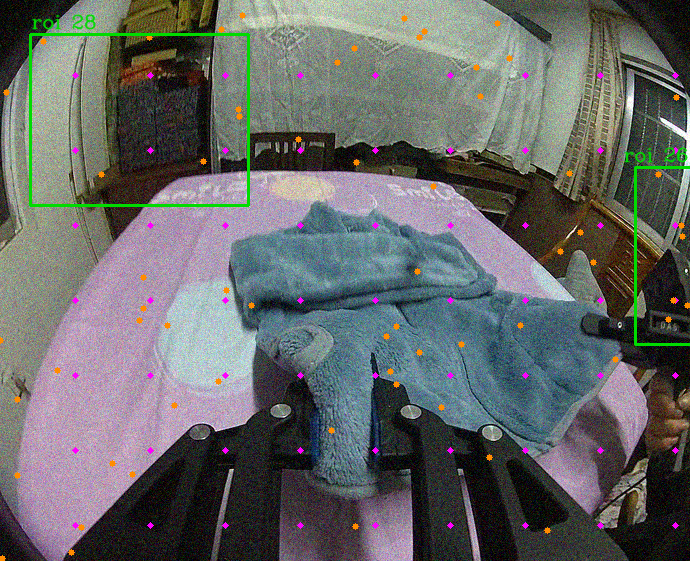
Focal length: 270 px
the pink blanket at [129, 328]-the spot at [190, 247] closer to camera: The pink blanket at [129, 328]
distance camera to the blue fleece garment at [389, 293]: 28.1 centimetres
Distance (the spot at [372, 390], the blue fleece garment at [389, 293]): 19.3 centimetres
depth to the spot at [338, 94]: 91.9 centimetres
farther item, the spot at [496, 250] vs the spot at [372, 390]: The spot at [496, 250]
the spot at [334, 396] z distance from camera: 8.8 centimetres
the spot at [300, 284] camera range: 25.6 centimetres
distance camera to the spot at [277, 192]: 54.9 centimetres
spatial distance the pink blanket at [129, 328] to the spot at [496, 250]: 62.8 centimetres
